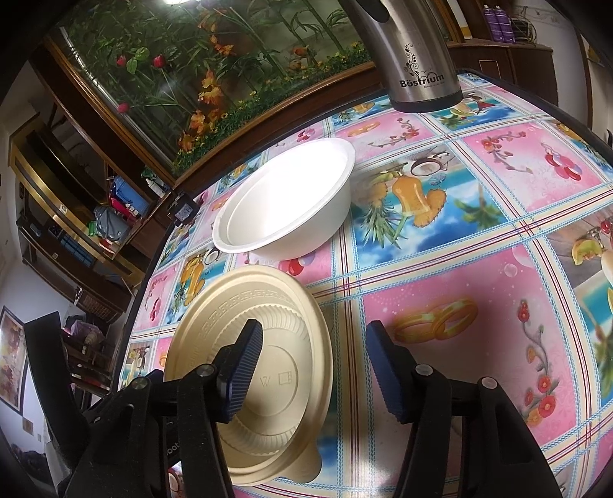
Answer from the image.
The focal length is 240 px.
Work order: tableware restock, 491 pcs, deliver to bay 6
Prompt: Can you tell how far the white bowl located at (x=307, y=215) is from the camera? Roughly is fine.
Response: The camera is 15 cm from the white bowl located at (x=307, y=215).

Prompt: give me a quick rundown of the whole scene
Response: A table with a colorful patchwork cover of fruit and flower prints has a cream bowl, a white bowl and a steel flask on it. Behind it is a wood-framed panel showing plants and flowers, with cluttered shelves off to the left.

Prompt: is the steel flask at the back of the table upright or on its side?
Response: upright

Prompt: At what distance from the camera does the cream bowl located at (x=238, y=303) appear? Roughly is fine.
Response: The depth is 18 cm.

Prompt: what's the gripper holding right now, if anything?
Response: Nothing looks gripped yet; the jaws are open around the right rim of the cream bowl.

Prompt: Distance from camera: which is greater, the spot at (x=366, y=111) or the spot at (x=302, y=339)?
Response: Looks like the spot at (x=366, y=111).

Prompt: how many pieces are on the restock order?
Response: 491 pcs

